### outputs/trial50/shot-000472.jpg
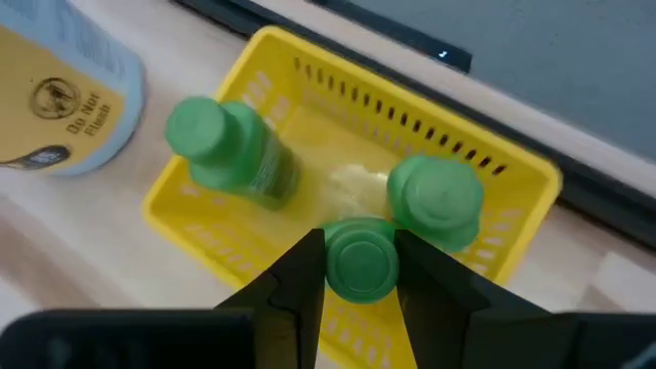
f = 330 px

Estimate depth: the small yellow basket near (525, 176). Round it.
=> 14 centimetres
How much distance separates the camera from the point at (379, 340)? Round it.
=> 16 centimetres
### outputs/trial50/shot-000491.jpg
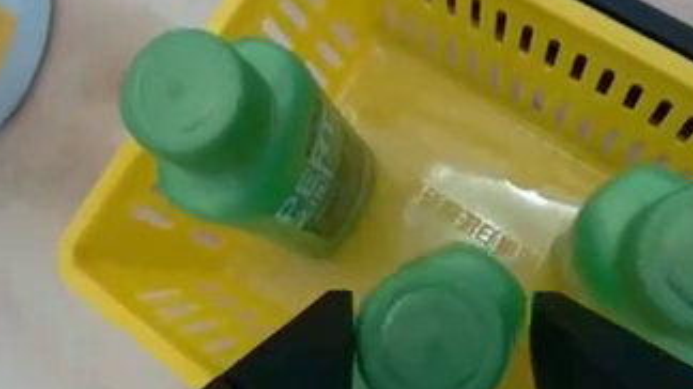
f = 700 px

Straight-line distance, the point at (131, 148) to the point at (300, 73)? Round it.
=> 5 centimetres
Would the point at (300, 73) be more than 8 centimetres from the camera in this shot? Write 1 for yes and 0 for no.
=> 1
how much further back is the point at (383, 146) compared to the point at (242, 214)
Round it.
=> 7 centimetres
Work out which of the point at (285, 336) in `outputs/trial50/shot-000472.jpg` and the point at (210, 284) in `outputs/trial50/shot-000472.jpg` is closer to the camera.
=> The point at (285, 336) in `outputs/trial50/shot-000472.jpg`
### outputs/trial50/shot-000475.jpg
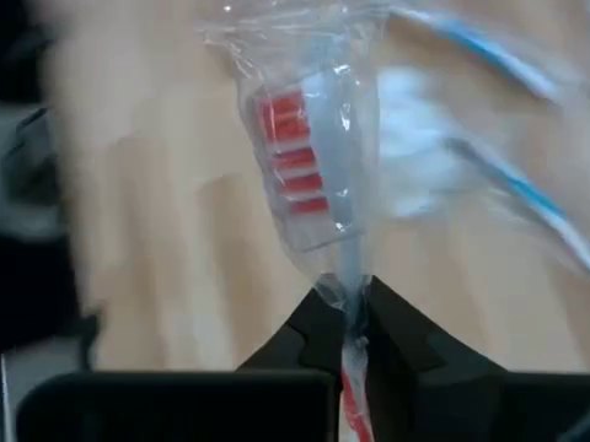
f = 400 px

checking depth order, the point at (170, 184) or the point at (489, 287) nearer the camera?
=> The point at (489, 287)
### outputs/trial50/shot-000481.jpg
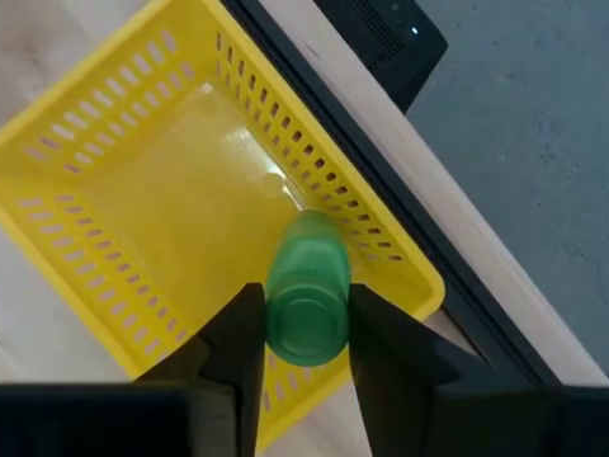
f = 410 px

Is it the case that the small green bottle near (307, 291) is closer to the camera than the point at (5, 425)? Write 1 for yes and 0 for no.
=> 0
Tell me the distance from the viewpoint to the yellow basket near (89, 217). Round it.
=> 19 centimetres
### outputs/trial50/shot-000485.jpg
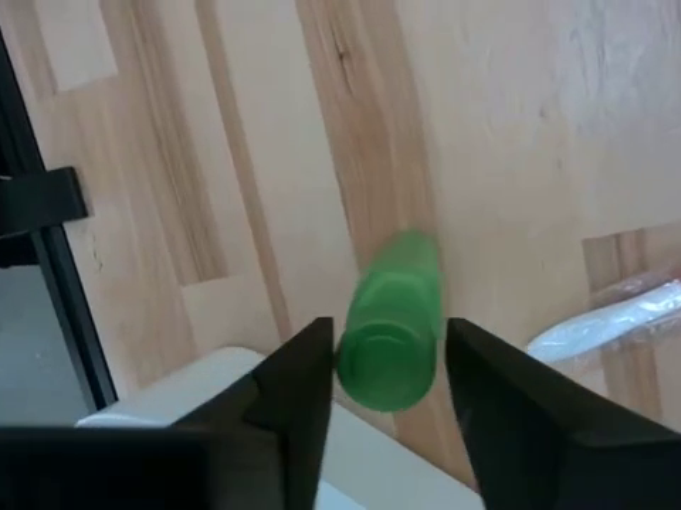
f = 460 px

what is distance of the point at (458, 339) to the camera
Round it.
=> 9 centimetres
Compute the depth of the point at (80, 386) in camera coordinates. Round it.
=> 24 centimetres
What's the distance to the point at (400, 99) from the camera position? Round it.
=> 18 centimetres
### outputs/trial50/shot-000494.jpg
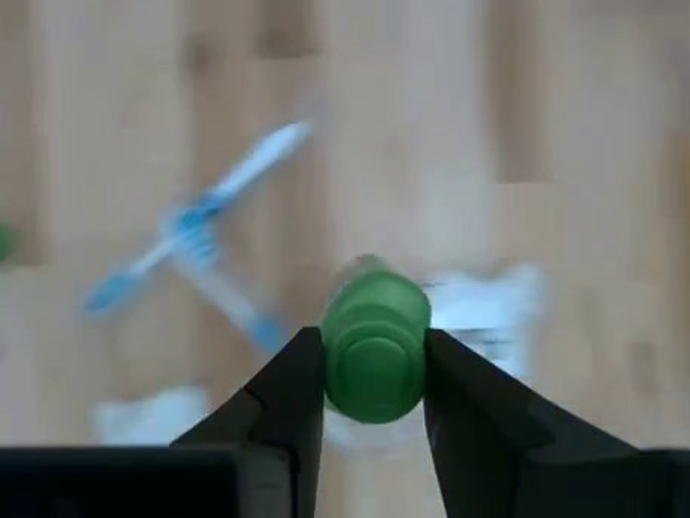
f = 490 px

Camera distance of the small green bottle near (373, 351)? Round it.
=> 9 centimetres
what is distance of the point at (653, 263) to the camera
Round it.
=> 29 centimetres
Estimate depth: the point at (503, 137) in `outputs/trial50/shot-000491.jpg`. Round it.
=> 20 centimetres
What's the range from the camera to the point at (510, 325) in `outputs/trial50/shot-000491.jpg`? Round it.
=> 10 centimetres
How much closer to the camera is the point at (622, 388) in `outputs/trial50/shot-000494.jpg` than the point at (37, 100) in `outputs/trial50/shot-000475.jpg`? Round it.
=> 13 centimetres
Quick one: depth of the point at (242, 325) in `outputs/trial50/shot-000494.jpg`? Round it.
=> 28 centimetres
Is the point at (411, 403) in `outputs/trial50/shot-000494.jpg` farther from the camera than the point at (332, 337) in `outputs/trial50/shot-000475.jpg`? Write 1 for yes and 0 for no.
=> 1
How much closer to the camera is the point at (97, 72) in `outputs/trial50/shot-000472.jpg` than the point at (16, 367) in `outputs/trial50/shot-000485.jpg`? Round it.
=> 6 centimetres
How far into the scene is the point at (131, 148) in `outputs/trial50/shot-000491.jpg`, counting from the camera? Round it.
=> 16 centimetres
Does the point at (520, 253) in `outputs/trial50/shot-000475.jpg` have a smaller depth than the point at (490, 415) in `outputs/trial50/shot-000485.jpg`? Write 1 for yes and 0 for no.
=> 0
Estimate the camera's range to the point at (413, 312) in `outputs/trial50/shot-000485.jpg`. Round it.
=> 10 centimetres
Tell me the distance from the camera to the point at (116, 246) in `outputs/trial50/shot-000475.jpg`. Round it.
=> 36 centimetres
